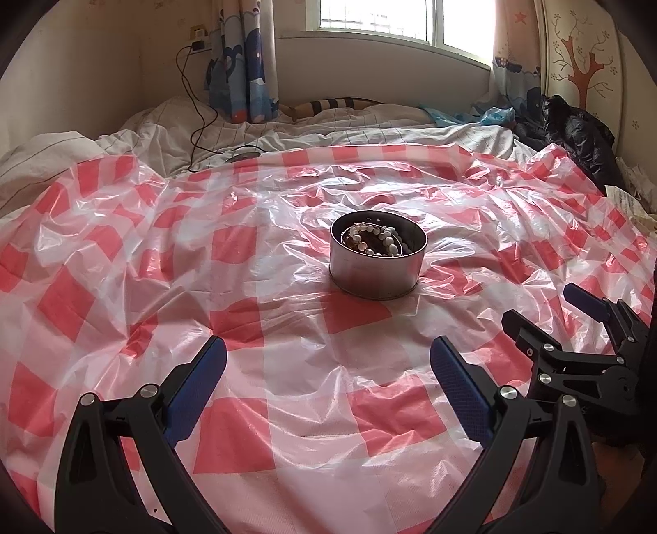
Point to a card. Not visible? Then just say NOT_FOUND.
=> NOT_FOUND
Any checked sheet in view? (Y/N)
=> Y
